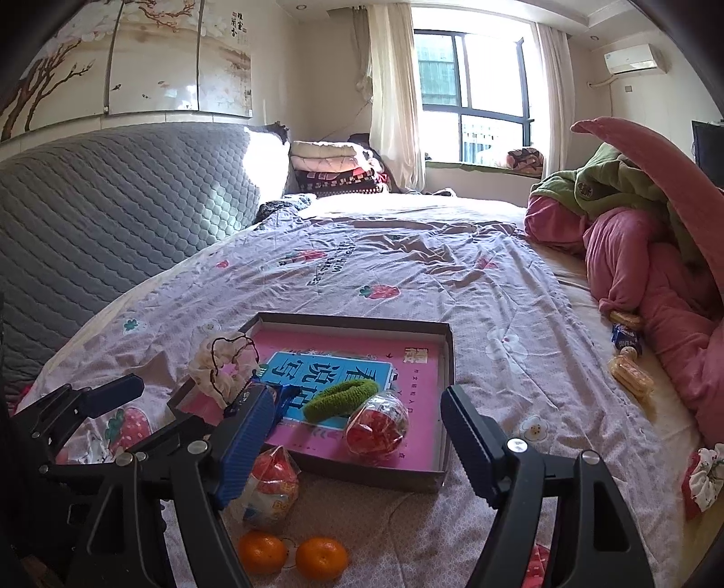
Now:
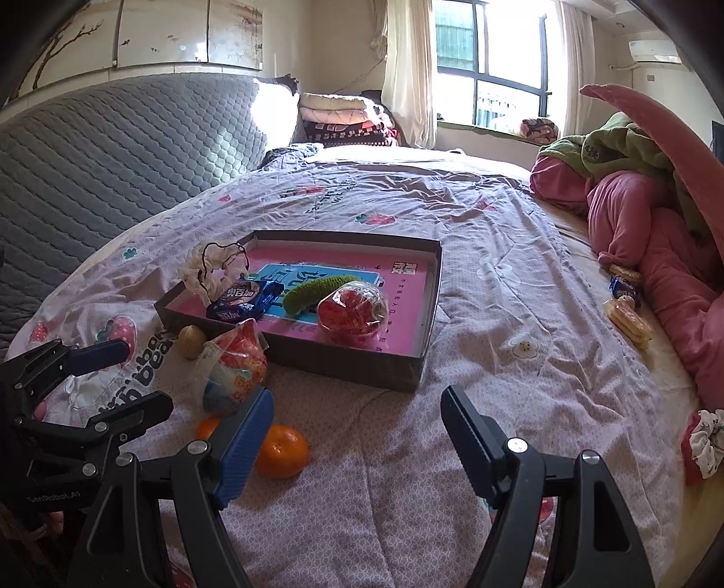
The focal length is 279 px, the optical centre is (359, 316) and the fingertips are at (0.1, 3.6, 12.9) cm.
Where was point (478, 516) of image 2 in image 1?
out of view
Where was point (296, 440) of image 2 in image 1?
[336, 551]
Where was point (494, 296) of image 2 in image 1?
[505, 380]
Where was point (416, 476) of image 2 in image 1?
[445, 567]
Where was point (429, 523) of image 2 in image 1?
out of view
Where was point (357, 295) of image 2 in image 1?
[381, 416]
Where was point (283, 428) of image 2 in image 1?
[323, 540]
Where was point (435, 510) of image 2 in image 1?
out of view
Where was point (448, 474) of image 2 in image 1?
[471, 562]
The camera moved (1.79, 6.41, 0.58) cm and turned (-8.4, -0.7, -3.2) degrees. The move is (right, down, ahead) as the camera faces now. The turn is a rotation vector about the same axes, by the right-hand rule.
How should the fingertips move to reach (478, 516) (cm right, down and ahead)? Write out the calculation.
Same point in image 1: out of view, so can't triangulate
Estimated depth ≈ 11.9 cm
Right of the camera ≈ 6.9 cm
Down from the camera ≈ 11.6 cm
Offset = (right, down, depth) − fingertips = (6.9, 11.6, 11.9) − (0.1, 3.6, 12.9) = (6.8, 8.0, -1.0) cm
Is that point where the fingertips would close? no
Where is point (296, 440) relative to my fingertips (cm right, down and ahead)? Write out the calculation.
Same point in image 1: (336, 551)
Lens distortion: too large to triangulate
Estimated depth ≈ 16.4 cm
Right of the camera ≈ -4.1 cm
Down from the camera ≈ 8.0 cm
Offset = (right, down, depth) − fingertips = (-4.1, 8.0, 16.4) − (0.1, 3.6, 12.9) = (-4.2, 4.4, 3.5) cm
Is that point where the fingertips would close? no
